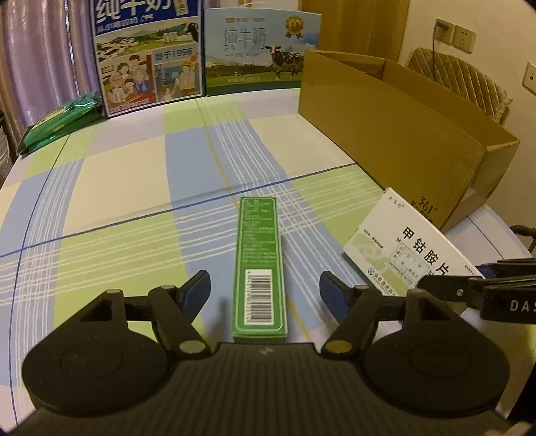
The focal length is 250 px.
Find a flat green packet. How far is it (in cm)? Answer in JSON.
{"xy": [60, 124], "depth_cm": 35.6}
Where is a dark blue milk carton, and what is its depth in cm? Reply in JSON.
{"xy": [147, 57], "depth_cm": 37.4}
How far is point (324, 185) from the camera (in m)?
0.306
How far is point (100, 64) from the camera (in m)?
0.334
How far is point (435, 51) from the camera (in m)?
0.581
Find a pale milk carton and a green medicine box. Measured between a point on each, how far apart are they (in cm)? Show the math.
Pale milk carton: at (261, 54), depth ~ 46.5 cm
Green medicine box: at (260, 265), depth ~ 15.1 cm
Difference in the image plane ~ 38.1 cm
Depth difference = 46.5 - 15.1 = 31.4 cm
Distance = sqrt(difference in the image plane**2 + depth difference**2) = sqrt(38.1**2 + 31.4**2) = 49.4 cm
